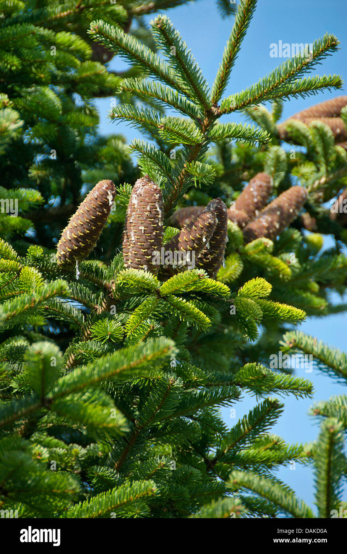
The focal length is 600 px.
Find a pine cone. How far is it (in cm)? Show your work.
Location: (143, 226)
Edge pixels: (139, 268), (147, 175)
Span in pixels = √((147 - 139)² + (268 - 175)²) = 93 px
Physical span ≈ 10.0 cm
Depth = focal length × physical span / span in pixels = 600 × 10.0 / 93 = 64.5 cm
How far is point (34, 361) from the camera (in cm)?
46.7
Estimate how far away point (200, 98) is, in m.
0.651
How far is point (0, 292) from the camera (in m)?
0.637
